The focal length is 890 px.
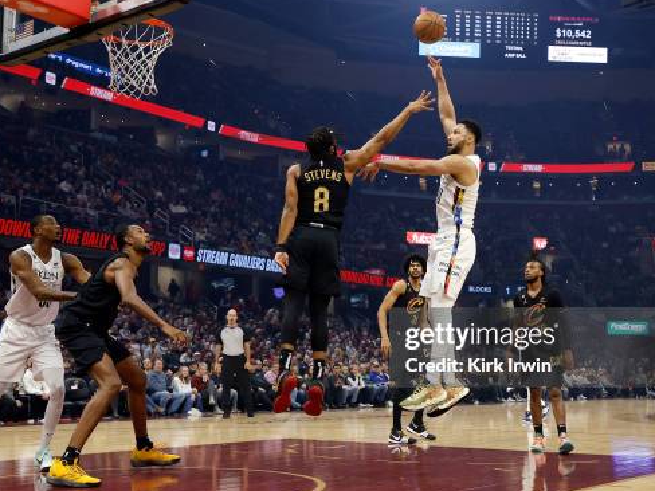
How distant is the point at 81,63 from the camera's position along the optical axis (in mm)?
30184

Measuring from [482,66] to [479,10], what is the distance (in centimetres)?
282

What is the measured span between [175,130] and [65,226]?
12.8 m

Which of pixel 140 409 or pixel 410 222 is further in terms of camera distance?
pixel 410 222

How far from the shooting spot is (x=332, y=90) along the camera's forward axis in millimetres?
45795

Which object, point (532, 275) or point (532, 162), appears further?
point (532, 162)

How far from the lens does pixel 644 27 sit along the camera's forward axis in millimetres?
48511

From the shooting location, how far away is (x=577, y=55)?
45926 millimetres

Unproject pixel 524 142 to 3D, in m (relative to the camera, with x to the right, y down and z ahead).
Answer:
(11.19, -5.84, 50.76)

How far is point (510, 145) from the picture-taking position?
5012cm

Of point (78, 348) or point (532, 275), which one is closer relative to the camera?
point (78, 348)

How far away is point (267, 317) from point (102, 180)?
7385 mm

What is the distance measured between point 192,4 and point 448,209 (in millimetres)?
31116

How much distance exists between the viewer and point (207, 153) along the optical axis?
37.7 m

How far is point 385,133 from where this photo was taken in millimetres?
7187

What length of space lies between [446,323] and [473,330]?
86.3 feet

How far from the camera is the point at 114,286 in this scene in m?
7.56

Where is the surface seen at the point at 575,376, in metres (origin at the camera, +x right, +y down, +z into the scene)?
(8.84, 4.67, 31.77)

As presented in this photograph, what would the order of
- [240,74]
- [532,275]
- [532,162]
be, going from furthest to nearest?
[532,162]
[240,74]
[532,275]

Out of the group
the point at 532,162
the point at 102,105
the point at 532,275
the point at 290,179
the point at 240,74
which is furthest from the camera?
the point at 532,162

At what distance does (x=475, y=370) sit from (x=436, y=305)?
69.6 ft

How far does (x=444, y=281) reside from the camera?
807 cm

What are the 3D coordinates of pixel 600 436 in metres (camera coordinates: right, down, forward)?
(3.88, 2.71, 12.62)
